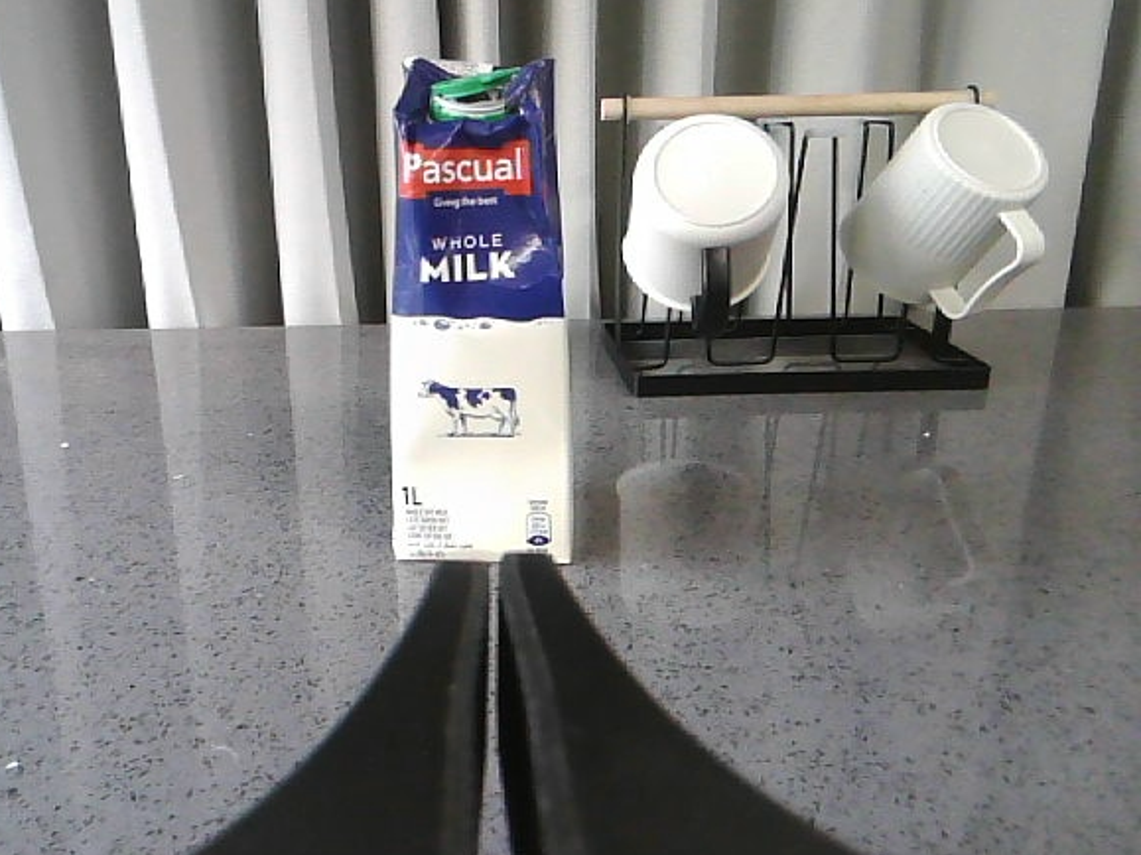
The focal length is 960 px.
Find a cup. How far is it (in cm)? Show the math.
Pixel: (958, 186)
Edges: (891, 162), (1025, 269)
Size in the image = √((1025 − 891)² + (269 − 162)²) = 171 px
Actual size ≈ 9.8 cm
Depth = focal length × actual size / size in the image = 960 × 9.8 / 171 = 55.0 cm
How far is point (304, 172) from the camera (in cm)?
75.1
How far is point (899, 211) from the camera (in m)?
0.581
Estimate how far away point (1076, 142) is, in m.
0.764
